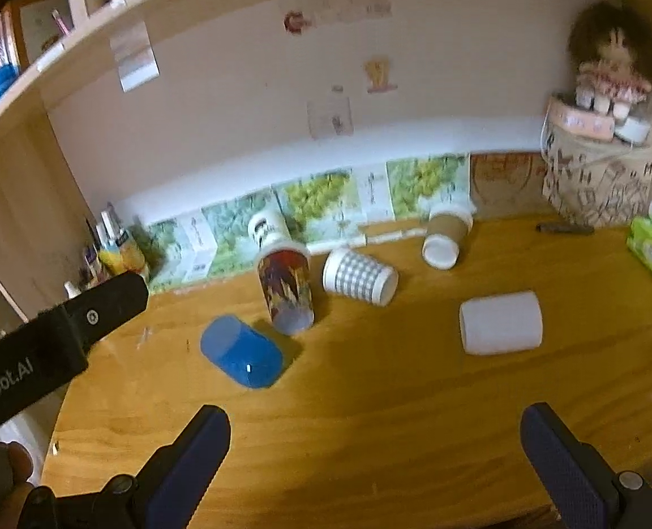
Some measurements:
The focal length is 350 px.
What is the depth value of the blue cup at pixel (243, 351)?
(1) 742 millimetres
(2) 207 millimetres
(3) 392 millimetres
(3)
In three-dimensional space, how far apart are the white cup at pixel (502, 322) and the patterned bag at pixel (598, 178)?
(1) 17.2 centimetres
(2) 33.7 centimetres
(2)
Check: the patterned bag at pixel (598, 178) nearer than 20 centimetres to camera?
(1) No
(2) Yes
(1)
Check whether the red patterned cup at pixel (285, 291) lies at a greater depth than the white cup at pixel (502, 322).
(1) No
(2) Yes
(2)
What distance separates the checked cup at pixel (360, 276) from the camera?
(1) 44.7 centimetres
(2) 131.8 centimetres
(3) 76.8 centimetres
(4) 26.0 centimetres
(1)
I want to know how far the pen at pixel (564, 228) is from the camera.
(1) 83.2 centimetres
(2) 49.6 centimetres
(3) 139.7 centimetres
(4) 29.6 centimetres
(2)
